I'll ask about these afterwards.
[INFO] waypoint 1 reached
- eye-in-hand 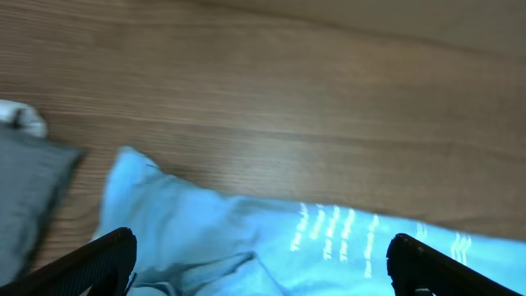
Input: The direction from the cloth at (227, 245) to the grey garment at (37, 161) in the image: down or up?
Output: Up.
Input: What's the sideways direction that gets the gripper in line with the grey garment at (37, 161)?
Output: Left.
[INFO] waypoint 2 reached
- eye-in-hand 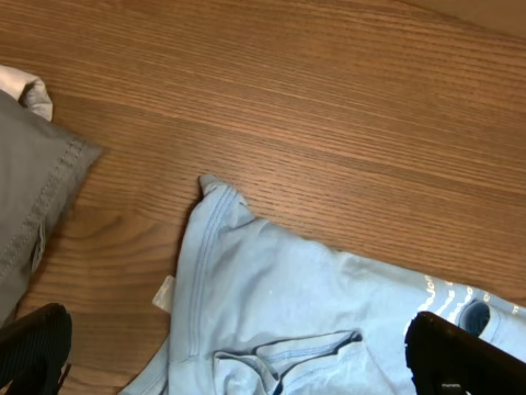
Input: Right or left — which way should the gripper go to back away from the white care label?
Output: Right.
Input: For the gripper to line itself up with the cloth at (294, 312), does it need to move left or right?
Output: Right.
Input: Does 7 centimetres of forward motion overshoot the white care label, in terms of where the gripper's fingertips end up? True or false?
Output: False.
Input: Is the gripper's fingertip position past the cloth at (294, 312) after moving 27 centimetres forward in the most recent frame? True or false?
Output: True.
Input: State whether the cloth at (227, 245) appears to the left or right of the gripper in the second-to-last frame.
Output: Left.
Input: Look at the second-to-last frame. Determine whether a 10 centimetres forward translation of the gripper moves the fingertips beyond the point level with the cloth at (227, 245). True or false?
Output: False.
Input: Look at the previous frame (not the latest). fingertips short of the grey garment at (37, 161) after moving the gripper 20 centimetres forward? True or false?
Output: False.
